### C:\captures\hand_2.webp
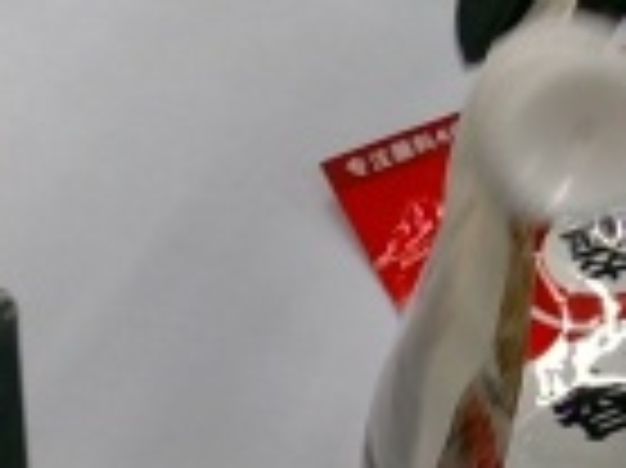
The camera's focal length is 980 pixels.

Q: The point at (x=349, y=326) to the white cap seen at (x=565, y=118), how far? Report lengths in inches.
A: Best guess: 8.6 in.
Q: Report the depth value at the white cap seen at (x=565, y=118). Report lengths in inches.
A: Somewhere near 4.5 in.
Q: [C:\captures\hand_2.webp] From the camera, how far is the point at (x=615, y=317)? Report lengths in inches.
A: Approximately 12.6 in.
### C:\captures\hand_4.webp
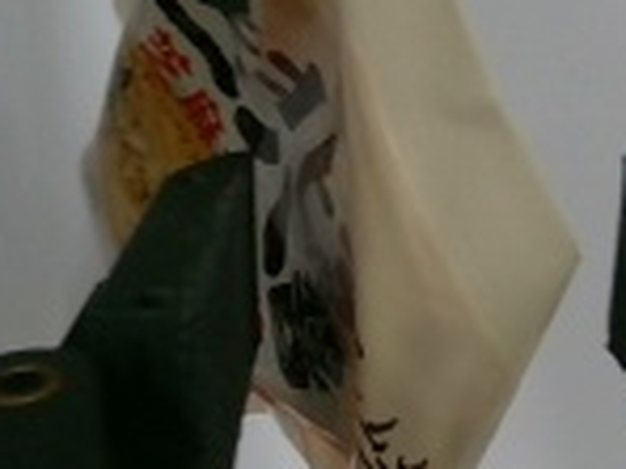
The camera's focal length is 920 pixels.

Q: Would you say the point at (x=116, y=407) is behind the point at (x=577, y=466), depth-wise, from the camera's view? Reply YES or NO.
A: NO
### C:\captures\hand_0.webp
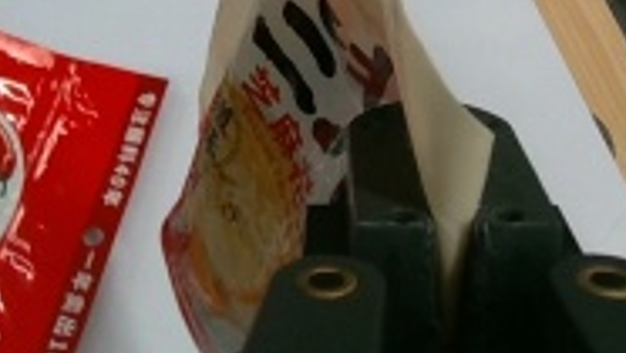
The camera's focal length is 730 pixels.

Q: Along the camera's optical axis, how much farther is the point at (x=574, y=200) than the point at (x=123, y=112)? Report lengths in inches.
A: It's 3.6 in deeper.
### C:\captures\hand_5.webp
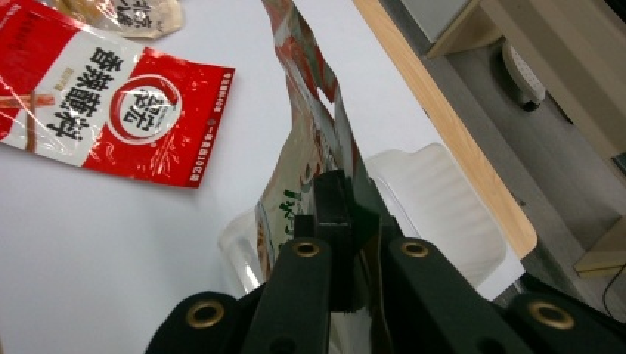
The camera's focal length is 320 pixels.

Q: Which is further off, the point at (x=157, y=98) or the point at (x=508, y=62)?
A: The point at (x=508, y=62), it's more distant.
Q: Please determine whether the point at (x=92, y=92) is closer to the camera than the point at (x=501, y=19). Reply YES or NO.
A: YES
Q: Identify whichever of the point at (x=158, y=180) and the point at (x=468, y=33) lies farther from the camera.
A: The point at (x=468, y=33).
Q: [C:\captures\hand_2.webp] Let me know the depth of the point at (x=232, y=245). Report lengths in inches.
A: Maybe 14.0 in.
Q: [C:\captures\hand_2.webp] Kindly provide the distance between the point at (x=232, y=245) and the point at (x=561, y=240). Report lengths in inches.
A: The distance is about 4.5 in.
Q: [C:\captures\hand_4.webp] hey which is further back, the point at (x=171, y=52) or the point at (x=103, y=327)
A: The point at (x=171, y=52) is more distant.
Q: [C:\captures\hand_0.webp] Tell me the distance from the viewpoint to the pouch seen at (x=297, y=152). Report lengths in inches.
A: Around 5.7 in.
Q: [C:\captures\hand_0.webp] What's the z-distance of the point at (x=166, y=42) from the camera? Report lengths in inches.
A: I'd say 14.2 in.
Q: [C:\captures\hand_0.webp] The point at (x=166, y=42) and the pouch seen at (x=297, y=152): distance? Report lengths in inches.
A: I'd say 9.2 in.
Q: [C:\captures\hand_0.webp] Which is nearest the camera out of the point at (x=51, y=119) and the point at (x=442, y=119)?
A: The point at (x=442, y=119) is in front.
